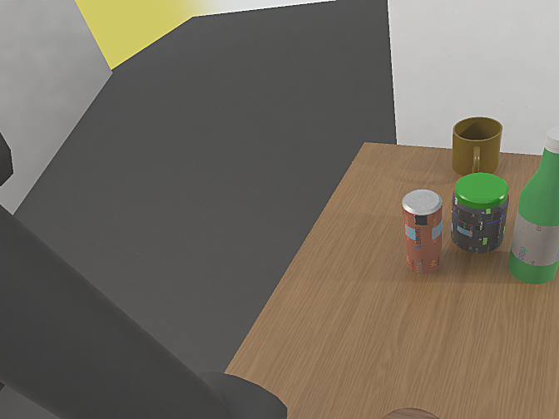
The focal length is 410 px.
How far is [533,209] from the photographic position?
0.509 m

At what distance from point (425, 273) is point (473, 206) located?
12.5cm

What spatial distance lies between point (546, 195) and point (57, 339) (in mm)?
525

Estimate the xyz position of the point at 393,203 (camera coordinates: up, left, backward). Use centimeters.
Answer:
(1.2, -21.4, -77.5)

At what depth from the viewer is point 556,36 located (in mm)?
860

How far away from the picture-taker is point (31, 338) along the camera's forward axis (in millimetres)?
246

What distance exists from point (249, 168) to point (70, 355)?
97.15 inches

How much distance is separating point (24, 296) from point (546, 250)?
581 mm

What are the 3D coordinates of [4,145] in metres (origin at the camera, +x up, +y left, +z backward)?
(0.039, 0.168, -0.248)

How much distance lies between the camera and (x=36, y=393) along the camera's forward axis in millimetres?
263

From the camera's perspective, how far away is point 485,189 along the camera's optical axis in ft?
1.947

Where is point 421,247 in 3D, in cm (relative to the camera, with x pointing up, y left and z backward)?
(-5.5, -20.6, -59.8)

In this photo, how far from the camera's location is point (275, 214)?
7.498ft

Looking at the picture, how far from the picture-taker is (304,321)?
62.8 cm

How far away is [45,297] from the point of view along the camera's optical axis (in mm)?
252

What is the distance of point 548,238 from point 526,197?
0.202ft

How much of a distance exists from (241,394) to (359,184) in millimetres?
542

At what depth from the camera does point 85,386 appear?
0.270m
